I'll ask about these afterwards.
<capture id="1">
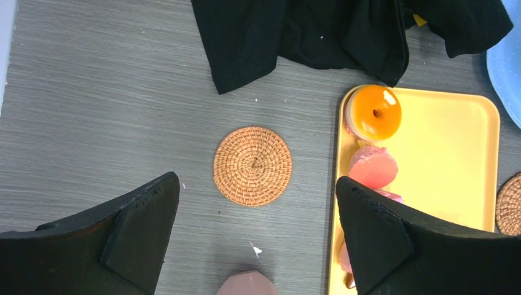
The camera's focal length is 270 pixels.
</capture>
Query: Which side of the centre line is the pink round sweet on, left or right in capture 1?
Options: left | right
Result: right
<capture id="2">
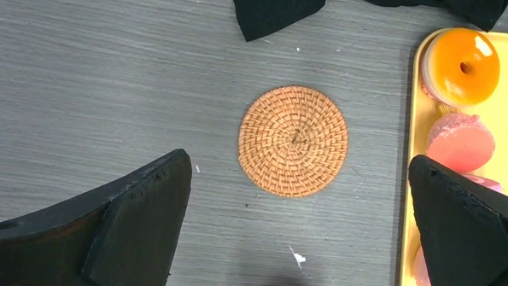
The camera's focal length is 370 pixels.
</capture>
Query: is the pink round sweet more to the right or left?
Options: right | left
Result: right
